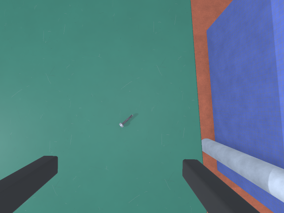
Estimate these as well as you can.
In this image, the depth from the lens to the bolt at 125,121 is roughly 40.4 centimeters.
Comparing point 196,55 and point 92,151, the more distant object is point 196,55.
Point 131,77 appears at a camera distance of 41.4 centimeters.
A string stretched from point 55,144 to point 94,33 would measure 28.1 centimeters.
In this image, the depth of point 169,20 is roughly 42.0 centimeters.
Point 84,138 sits 40.8 centimeters from the camera.
